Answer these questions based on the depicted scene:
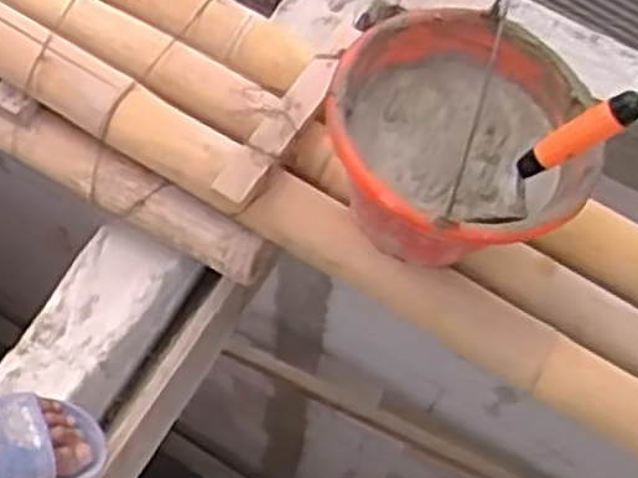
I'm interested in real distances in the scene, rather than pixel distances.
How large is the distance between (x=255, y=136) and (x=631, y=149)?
1.891 ft

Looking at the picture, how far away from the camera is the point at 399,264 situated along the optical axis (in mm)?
973

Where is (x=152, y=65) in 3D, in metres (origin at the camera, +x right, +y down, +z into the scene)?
(-0.180, -0.188, 1.044)

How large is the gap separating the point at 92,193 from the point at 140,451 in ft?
1.080

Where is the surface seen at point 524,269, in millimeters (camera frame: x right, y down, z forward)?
(211, 31, 1015)

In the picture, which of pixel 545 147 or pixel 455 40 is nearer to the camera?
pixel 545 147

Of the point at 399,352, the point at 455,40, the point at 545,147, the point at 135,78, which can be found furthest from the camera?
the point at 399,352

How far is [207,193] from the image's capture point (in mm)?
1005

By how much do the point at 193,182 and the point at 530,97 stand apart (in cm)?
34.6

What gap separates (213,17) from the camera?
1.082 meters

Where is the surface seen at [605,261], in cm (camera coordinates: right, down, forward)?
(30.4, 2.5, 105.7)

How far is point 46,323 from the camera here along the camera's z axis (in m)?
1.063

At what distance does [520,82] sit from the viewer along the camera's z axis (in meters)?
0.958

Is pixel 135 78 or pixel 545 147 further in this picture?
pixel 135 78

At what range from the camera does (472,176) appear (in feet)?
3.019

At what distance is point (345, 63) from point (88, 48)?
1.005ft

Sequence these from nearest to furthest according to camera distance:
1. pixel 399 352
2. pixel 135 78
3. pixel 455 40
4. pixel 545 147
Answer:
1. pixel 545 147
2. pixel 455 40
3. pixel 135 78
4. pixel 399 352

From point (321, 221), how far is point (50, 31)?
36.4 cm

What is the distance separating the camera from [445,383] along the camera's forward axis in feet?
7.335

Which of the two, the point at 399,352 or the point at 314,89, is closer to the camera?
the point at 314,89

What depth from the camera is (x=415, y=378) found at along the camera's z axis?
2.284 metres

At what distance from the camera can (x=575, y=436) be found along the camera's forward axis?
212.0 centimetres

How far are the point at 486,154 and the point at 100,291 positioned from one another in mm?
450
